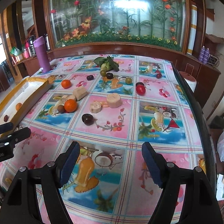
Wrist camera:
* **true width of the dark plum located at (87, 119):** 2.6 cm
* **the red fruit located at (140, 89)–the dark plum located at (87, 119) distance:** 17.3 cm
